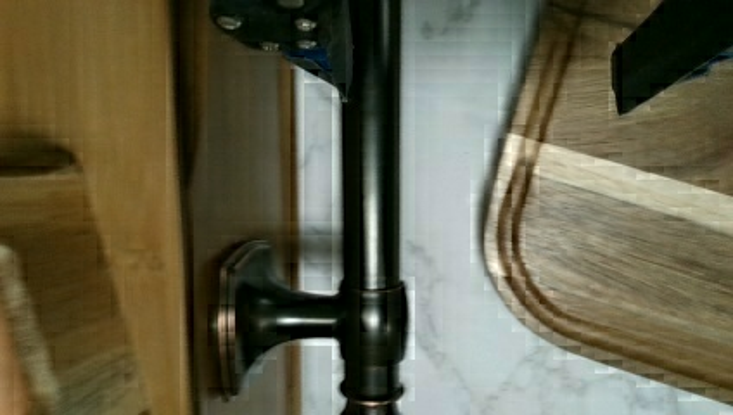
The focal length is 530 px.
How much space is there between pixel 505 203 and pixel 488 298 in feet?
0.173

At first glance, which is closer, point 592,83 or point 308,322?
point 308,322

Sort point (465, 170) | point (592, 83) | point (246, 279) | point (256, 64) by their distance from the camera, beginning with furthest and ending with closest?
point (465, 170)
point (592, 83)
point (256, 64)
point (246, 279)

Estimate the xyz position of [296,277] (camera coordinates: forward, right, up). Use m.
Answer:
(0.278, -0.041, -0.039)

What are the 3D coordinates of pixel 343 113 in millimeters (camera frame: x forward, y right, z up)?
(187, -11, 31)

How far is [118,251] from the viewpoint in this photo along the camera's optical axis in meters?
0.150

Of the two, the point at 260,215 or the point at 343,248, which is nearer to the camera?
the point at 343,248

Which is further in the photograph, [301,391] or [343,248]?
[301,391]

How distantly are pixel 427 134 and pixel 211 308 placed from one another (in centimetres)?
13.7

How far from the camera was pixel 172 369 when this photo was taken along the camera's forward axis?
6.03 inches

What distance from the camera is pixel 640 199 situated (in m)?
0.240

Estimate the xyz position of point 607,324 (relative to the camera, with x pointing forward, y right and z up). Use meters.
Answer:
(0.249, 0.108, -0.057)

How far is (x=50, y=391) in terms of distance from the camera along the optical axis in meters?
0.123

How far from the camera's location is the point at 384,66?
17.9 cm

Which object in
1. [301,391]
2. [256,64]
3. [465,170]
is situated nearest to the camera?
[256,64]

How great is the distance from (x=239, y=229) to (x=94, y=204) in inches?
2.30

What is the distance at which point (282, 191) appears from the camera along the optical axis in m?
0.254

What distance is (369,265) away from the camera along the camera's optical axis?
0.613 feet

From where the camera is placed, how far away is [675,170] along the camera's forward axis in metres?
0.237

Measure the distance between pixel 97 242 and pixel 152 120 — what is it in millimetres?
38

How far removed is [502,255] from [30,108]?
0.193 meters

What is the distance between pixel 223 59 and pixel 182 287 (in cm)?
7.7

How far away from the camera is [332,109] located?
0.267 meters
